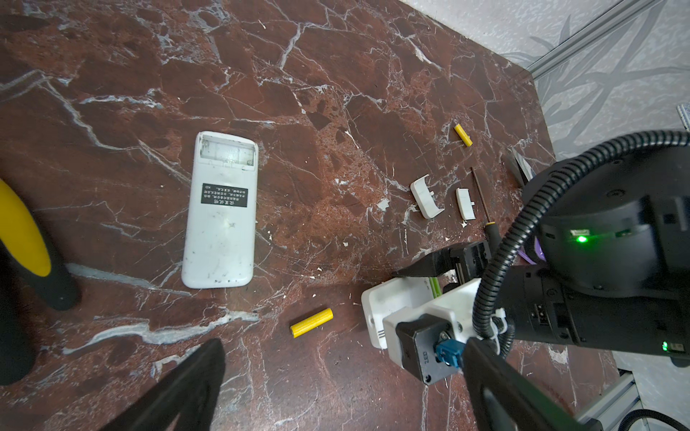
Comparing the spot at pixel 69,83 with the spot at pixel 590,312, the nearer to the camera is the spot at pixel 590,312.
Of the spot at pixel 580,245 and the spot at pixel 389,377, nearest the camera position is the spot at pixel 580,245.
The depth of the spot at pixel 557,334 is 173 mm.
